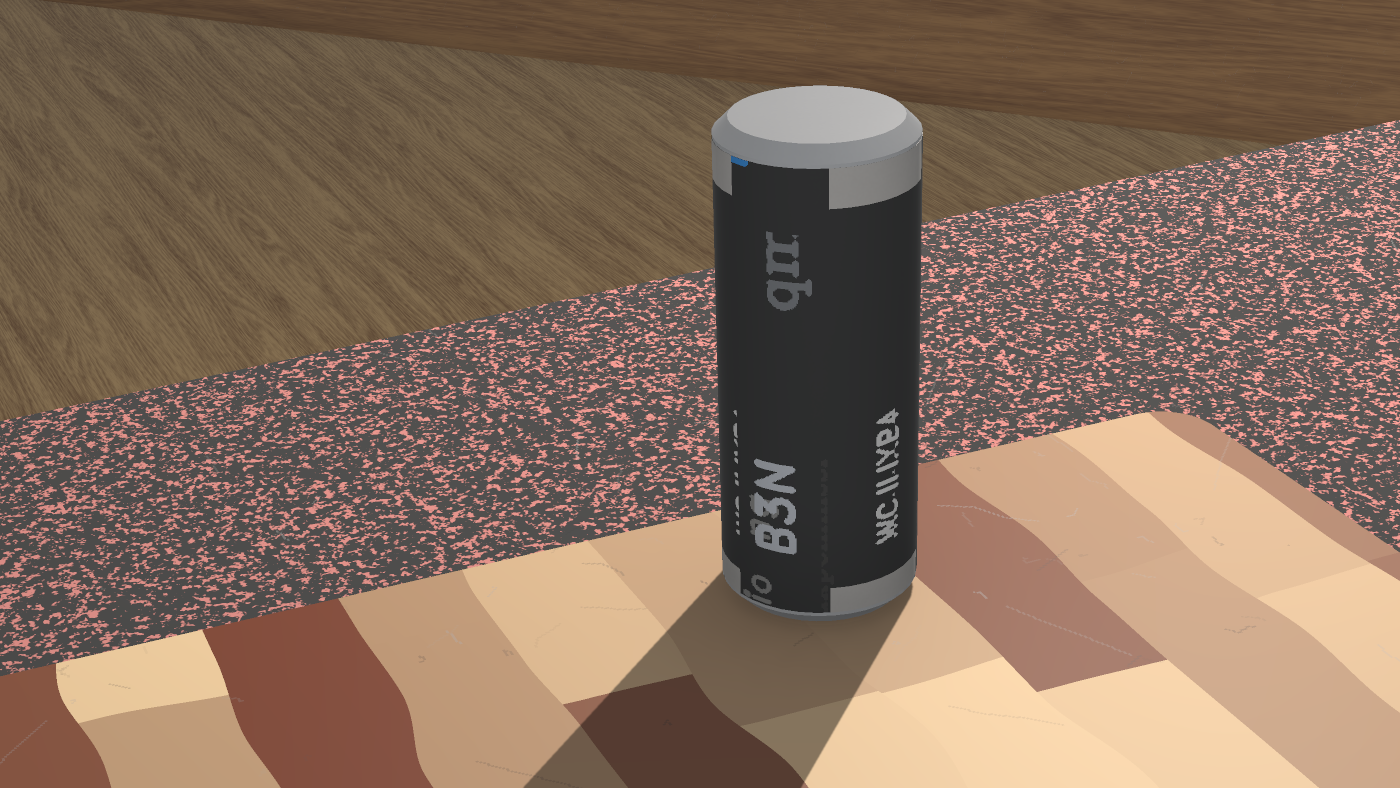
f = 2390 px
distance between the can at (x=818, y=347) and the spot at (x=982, y=243) ... 298 mm
distance between the spot at (x=841, y=273) and the spot at (x=766, y=220) ... 23 mm
distance between the spot at (x=753, y=193) and the spot at (x=286, y=240) ... 2959 mm
distance between the spot at (x=829, y=574) and the spot at (x=212, y=293) ... 2774 mm
